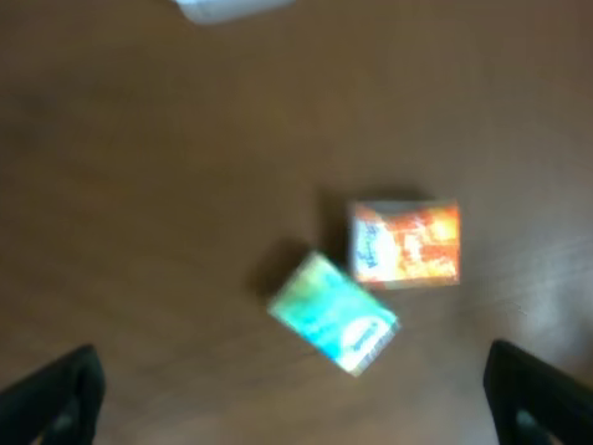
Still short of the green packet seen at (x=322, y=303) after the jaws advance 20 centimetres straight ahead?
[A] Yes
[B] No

B

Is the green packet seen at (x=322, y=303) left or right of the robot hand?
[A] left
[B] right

B

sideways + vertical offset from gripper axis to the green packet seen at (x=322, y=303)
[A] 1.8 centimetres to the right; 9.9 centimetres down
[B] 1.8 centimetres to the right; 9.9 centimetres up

A

